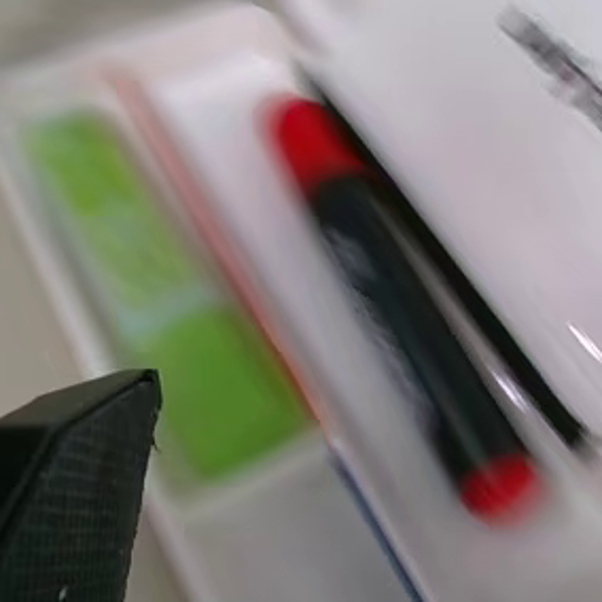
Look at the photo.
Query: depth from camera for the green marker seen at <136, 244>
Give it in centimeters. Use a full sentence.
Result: The estimated depth of the green marker seen at <136, 244> from the camera is 22.2cm.
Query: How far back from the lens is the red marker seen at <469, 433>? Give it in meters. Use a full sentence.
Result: The z-distance from the camera to the red marker seen at <469, 433> is 0.184m.
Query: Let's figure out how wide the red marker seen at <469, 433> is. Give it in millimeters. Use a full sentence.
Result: To grasp the red marker seen at <469, 433>, the gripper must open about 17mm.
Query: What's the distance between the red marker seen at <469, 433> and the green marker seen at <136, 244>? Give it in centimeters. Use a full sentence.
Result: Between the red marker seen at <469, 433> and the green marker seen at <136, 244>, the distance is 10.2cm.
